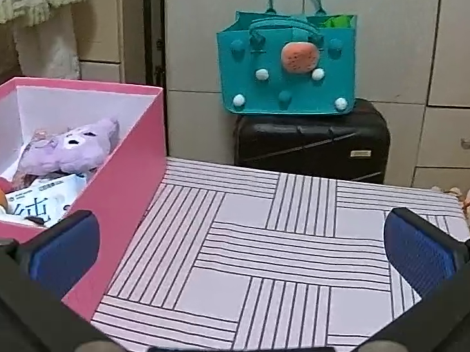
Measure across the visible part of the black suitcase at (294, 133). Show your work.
Actual size ≈ 35.9 cm
Edge pixels: (233, 127), (389, 143)
Apparent size = sqrt((389 - 233)^2 + (143 - 127)^2) = 157 px
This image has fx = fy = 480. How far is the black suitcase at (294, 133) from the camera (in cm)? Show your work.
Depth = focal length * actual size / apparent size = 480 * 35.9 / 157 = 109.8 cm
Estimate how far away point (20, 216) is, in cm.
42.2
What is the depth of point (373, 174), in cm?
107.8
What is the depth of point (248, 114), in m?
1.097
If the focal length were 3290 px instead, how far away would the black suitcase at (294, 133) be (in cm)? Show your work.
Depth = focal length * actual size / apparent size = 3290 * 35.9 / 157 = 752.3 cm
